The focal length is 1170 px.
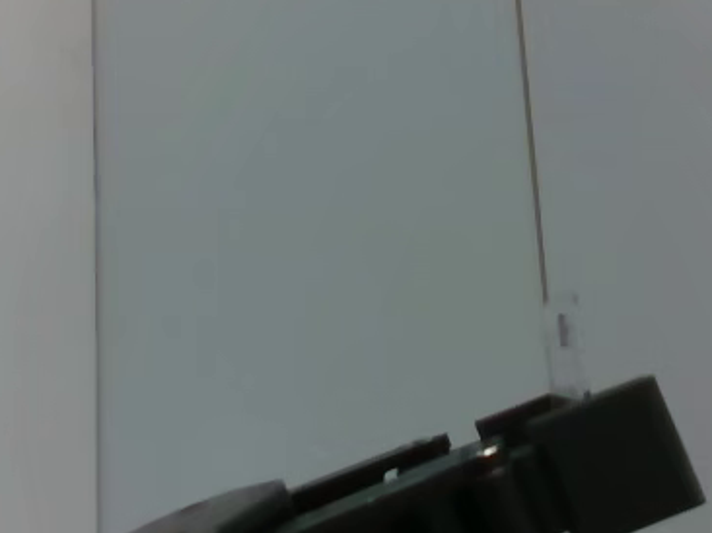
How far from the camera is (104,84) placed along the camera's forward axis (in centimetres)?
86.3

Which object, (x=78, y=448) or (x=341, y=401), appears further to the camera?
(x=78, y=448)

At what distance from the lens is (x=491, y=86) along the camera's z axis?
1.948ft

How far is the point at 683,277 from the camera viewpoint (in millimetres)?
504

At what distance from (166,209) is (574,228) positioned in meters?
0.331

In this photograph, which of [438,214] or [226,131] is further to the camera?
[226,131]

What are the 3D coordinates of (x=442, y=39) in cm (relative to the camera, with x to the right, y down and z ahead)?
(4.5, -11.9, 62.1)

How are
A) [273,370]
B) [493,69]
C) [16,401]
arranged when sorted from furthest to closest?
1. [16,401]
2. [273,370]
3. [493,69]

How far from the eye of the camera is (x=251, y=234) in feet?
2.350

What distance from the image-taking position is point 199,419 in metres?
0.732

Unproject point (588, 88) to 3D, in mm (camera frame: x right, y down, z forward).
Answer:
(107, -82, 551)

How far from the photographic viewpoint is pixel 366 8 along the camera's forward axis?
66.7 cm

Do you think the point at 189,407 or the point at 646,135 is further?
the point at 189,407

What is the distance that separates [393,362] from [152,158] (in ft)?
0.902

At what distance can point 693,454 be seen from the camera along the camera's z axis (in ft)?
1.610

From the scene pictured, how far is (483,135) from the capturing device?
59.3 centimetres

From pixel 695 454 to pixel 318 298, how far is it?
0.246 meters

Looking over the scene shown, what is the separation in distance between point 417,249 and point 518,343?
0.084 metres

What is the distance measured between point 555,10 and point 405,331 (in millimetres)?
177

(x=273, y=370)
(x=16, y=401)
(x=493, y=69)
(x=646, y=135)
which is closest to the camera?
(x=646, y=135)

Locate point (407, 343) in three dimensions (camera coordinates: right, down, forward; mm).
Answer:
(27, 40, 613)

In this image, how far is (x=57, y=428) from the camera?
31.16 inches

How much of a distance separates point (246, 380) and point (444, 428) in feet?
0.529
